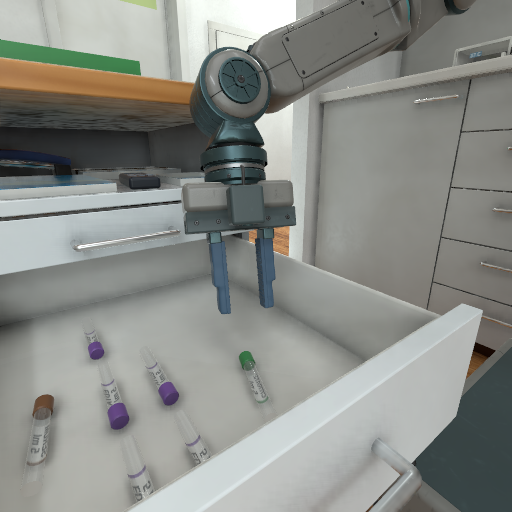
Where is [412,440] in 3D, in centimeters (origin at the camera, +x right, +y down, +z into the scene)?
(13.0, 15.4, 25.5)

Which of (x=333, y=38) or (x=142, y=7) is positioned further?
(x=142, y=7)

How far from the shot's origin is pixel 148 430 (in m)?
0.27

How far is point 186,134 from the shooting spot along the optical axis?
676mm

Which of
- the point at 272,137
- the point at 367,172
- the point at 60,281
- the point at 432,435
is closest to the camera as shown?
the point at 432,435

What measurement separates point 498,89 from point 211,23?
2.09 m

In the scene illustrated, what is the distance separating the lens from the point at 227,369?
351 mm

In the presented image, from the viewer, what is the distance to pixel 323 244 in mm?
1488

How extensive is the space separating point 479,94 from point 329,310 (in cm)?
90.7

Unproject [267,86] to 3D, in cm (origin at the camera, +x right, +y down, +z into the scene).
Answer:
(1.1, -16.3, 29.6)

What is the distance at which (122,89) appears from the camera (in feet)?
1.18

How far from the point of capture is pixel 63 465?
0.24m

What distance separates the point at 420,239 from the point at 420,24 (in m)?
0.85

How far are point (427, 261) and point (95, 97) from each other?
1108mm

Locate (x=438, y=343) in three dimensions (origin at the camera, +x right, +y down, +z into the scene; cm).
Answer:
(13.9, 6.6, 23.3)

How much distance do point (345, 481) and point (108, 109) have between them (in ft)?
1.68

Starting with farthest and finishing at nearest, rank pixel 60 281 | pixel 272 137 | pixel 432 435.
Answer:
1. pixel 272 137
2. pixel 60 281
3. pixel 432 435

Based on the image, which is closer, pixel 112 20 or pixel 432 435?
pixel 432 435

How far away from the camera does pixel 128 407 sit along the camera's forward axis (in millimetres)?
299

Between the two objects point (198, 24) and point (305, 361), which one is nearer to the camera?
point (305, 361)

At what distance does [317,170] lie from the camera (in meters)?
1.43

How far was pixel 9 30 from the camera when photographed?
163.7cm

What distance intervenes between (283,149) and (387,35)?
265.0cm
